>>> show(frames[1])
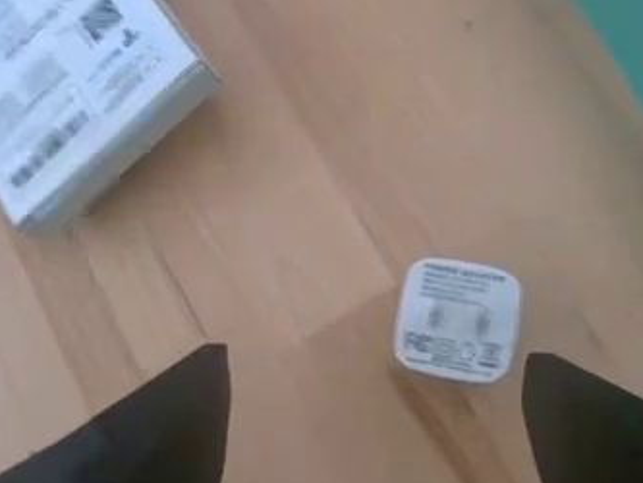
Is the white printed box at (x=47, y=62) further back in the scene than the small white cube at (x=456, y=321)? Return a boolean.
True
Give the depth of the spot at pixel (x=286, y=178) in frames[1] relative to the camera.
Approximately 23.1 cm.
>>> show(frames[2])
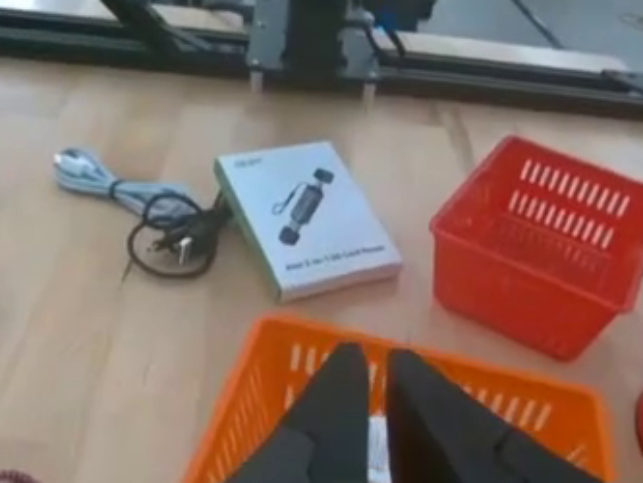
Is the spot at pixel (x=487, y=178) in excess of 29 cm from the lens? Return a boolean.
True
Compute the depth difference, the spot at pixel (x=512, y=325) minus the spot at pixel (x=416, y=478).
28.1 cm behind.
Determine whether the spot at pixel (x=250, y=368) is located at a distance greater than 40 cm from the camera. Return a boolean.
False
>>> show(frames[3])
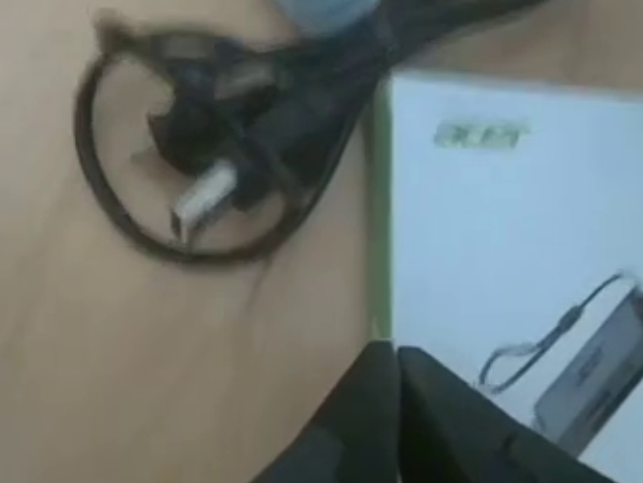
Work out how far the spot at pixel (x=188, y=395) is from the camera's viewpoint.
It's 12.3 cm away.
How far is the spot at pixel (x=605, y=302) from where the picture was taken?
It's 12.9 cm away.
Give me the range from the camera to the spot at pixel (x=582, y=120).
13.8 cm.
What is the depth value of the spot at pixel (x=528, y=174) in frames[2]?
46.3 cm or so.
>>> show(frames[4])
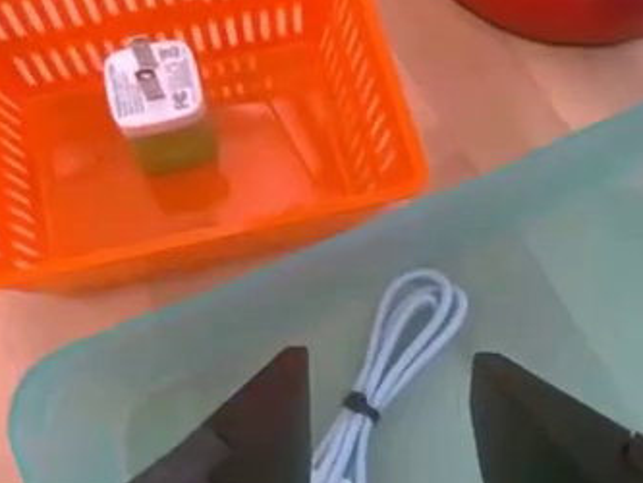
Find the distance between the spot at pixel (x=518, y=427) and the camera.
7.9 cm.
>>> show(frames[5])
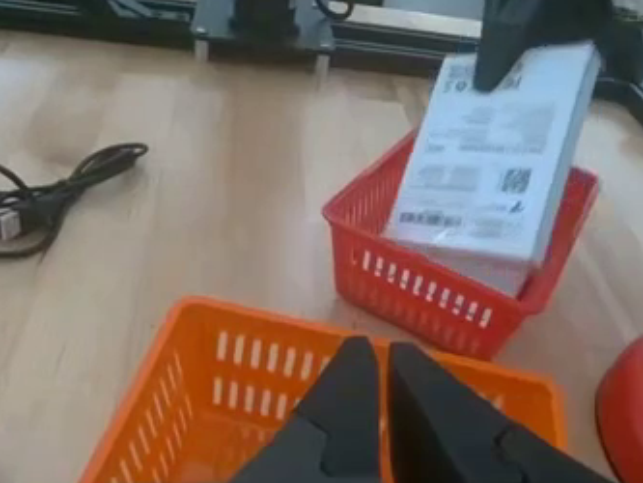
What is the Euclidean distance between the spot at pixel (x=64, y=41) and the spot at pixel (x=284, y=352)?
Just about 42.8 cm.
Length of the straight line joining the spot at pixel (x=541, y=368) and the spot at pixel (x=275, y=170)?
Looks like 22.2 cm.
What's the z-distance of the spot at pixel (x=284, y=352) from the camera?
The camera is 25.4 cm from the spot at pixel (x=284, y=352).
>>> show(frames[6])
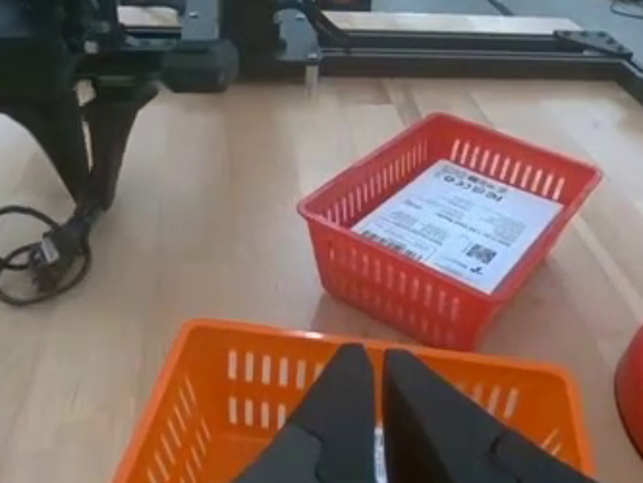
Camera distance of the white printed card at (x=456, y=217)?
36.4 cm or so.
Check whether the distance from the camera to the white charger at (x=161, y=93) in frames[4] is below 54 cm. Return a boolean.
True
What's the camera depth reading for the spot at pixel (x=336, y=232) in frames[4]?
Looks like 22.7 cm.
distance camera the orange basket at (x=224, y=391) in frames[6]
Somewhere near 26.3 cm.
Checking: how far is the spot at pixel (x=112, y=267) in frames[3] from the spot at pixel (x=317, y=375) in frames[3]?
About 4.6 cm, straight-line.
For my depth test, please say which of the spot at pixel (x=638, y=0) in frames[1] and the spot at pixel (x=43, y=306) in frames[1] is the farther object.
The spot at pixel (x=43, y=306) in frames[1], I'd say.
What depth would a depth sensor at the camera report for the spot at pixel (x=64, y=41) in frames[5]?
Around 55.9 cm.
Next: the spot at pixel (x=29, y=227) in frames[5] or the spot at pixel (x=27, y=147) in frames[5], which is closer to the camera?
The spot at pixel (x=29, y=227) in frames[5] is nearer the lens.
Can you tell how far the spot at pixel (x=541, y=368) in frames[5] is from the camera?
33.2 cm or so.
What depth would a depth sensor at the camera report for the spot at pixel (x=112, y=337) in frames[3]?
It's 12.3 cm away.
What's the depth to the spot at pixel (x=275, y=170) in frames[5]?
Roughly 44.7 cm.
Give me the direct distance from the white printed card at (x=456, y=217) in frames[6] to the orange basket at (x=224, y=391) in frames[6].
It comes to 17.3 cm.
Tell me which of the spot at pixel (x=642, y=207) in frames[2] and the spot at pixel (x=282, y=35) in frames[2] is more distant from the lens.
The spot at pixel (x=282, y=35) in frames[2] is the more distant one.
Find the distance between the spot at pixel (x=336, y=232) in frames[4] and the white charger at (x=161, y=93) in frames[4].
~8.0 cm
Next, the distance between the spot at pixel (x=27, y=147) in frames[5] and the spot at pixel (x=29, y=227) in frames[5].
9.6 cm or so.
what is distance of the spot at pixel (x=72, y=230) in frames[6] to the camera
Depth: 37.0 cm.
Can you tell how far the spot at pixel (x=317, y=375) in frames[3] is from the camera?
Estimated at 12.7 cm.
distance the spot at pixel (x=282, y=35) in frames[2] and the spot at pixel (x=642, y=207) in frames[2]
That's roughly 38.3 cm.
